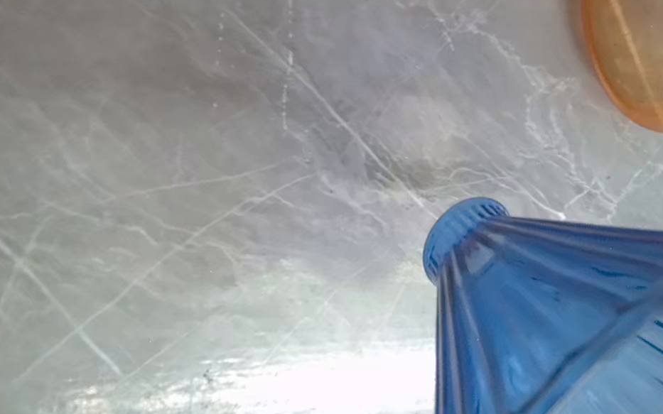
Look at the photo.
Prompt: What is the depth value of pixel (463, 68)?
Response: around 167 millimeters

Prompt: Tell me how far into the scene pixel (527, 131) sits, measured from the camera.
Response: around 179 millimeters

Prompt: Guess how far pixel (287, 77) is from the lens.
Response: around 158 millimeters

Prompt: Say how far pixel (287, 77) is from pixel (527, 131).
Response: around 94 millimeters

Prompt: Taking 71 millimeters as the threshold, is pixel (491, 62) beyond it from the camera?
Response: yep

